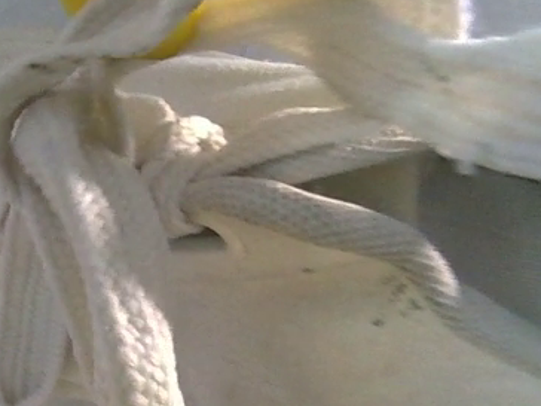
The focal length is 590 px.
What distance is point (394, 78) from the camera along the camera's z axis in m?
0.08

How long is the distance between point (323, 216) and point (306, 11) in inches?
1.08

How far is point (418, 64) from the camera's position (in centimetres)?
7.7

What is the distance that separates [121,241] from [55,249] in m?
0.01

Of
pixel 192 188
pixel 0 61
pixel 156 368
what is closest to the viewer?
pixel 156 368

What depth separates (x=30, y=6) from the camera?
0.20 metres

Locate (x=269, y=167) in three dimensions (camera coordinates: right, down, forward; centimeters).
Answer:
(0.0, -0.5, 9.3)

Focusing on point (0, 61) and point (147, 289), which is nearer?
point (147, 289)

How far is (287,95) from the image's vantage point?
0.389 feet

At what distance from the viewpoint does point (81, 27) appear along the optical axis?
0.249 feet

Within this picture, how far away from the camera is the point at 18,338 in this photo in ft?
0.35

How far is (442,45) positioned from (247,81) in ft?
0.18

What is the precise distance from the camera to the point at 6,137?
0.254 feet

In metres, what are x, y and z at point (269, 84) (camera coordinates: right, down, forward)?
(-0.001, -0.024, 0.123)

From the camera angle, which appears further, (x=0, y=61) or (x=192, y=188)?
(x=0, y=61)

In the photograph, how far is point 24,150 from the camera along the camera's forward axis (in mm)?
76

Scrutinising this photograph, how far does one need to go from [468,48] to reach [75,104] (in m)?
0.05

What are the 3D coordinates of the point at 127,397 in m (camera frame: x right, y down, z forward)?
(-0.017, 0.023, 0.067)

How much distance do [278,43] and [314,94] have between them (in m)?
0.04

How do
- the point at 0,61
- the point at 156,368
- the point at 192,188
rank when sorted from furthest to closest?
the point at 0,61, the point at 192,188, the point at 156,368

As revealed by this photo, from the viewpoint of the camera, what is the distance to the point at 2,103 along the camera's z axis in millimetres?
75

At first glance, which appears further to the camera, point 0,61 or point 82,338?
point 0,61
